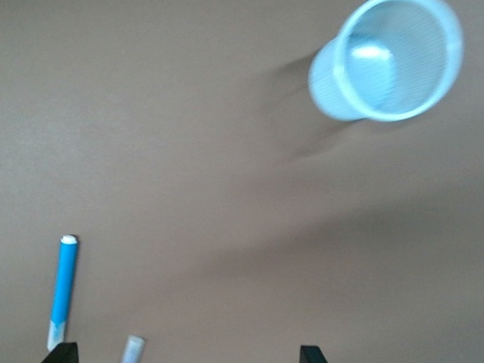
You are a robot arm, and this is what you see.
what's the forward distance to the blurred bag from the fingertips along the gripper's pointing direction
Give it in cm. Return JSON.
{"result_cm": null}
Along the line the hand is pointing, how far ahead of the fingertips does the blue cup lie? Give it in cm. Return JSON.
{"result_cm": 21.5}
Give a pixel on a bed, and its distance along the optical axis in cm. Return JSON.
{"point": null, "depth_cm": null}
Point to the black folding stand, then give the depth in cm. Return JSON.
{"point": null, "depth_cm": null}
